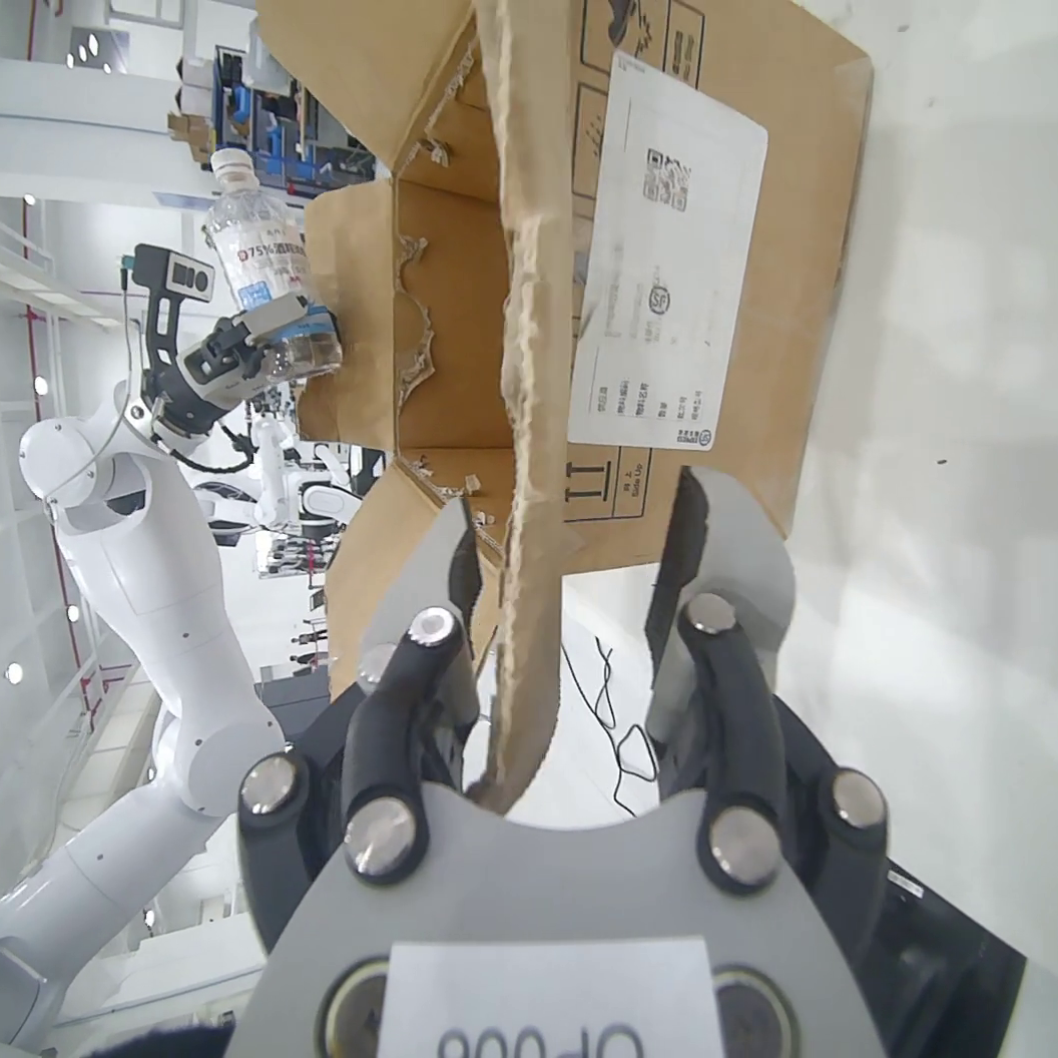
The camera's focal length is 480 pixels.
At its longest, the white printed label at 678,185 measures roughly 0.129 m.
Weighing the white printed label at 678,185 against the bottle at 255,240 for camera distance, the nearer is the white printed label.
